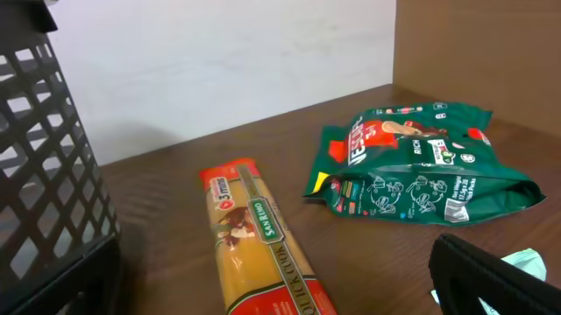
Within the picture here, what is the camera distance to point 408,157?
0.30m

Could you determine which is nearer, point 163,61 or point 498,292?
point 498,292

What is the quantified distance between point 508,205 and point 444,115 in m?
0.15

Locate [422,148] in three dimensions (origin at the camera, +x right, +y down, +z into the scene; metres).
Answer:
(0.156, -0.009, 0.307)

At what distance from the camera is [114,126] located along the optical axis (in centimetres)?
55.4

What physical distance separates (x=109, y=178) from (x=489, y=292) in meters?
0.58

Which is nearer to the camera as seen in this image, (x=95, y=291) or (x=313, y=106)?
(x=95, y=291)

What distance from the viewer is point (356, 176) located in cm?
31.5

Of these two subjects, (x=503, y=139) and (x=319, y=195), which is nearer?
(x=319, y=195)

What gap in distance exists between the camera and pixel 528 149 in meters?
0.41

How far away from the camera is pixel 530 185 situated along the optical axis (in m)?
0.27

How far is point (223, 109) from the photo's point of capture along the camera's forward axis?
2.013 feet

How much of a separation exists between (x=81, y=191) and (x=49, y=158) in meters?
0.04

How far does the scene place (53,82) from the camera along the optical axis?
231 mm

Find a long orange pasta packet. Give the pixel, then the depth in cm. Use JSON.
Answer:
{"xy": [262, 245], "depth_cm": 28.8}

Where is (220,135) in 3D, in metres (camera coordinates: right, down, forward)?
(-0.123, -0.045, 0.612)

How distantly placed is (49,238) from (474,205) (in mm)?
363

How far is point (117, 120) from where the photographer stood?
55.1cm

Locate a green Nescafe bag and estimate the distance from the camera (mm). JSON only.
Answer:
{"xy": [421, 166], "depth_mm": 292}
